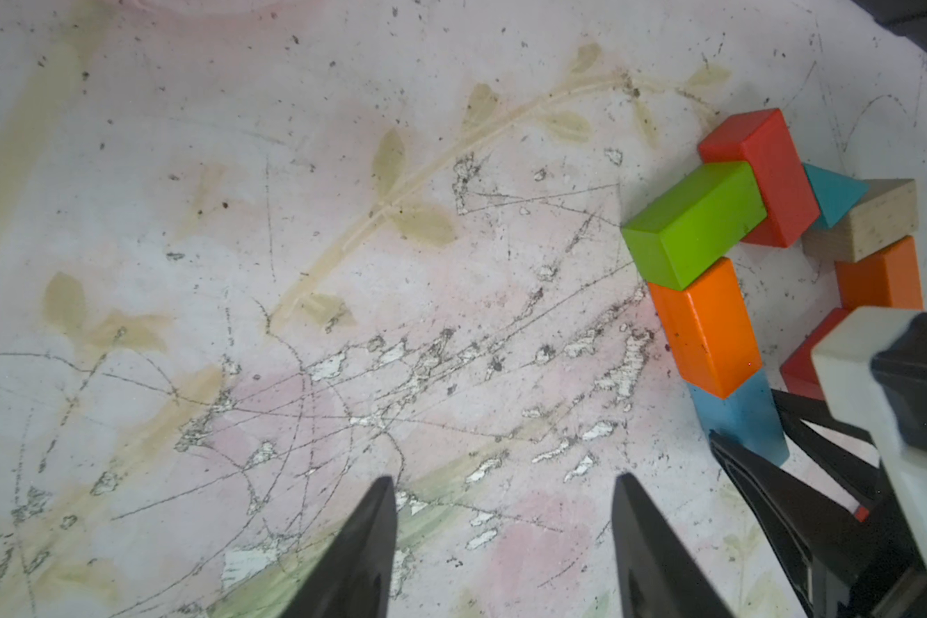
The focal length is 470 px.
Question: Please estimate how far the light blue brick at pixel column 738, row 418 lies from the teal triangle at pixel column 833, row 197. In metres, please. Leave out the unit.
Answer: 0.118

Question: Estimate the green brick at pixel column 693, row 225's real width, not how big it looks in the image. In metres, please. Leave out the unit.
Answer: 0.038

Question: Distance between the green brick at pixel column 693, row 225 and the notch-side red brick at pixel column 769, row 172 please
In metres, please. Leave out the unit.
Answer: 0.051

